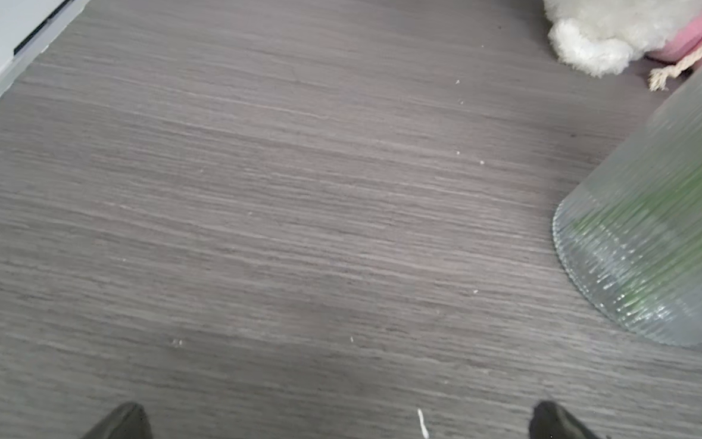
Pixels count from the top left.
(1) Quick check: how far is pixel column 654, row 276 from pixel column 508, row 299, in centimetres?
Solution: 5.9
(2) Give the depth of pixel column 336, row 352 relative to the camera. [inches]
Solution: 6.7
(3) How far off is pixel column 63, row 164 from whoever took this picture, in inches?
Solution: 8.0
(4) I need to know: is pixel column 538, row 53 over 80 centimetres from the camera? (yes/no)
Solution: No.
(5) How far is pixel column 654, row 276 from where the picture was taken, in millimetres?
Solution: 181
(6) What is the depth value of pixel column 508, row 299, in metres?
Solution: 0.199
